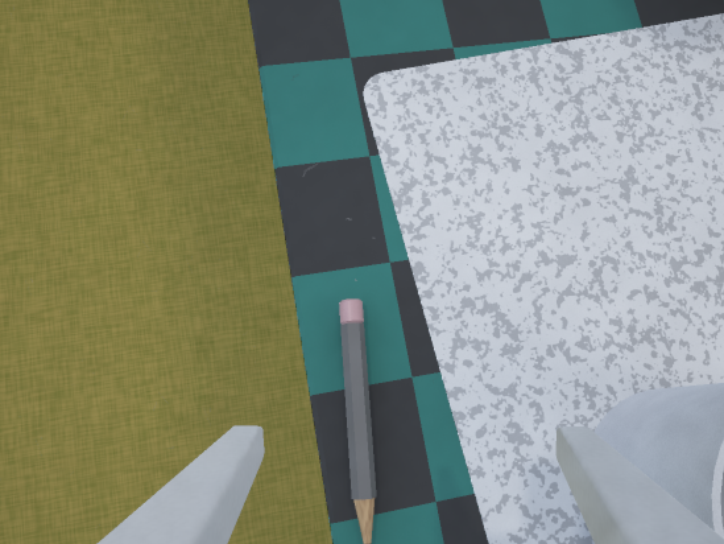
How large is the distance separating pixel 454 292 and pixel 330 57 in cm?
13.8

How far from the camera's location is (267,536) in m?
0.933

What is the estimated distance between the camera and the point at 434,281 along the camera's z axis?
28.2cm

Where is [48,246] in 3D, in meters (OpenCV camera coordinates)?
(-0.537, -0.043, 1.015)

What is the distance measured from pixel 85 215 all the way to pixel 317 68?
2.828ft

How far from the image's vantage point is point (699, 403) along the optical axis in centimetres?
21.5

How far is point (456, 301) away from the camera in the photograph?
11.05 inches

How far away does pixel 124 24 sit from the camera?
113.2cm

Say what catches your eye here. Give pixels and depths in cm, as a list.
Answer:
- pencil (358, 416): 25.4 cm

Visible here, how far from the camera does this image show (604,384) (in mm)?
277

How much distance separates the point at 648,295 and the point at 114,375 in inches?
35.13

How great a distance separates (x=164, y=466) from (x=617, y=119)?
2.866 feet

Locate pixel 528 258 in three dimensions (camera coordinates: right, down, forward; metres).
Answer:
(0.083, -0.007, 0.290)

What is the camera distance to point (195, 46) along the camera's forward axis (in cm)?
113.5

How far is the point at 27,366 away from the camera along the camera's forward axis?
964 millimetres
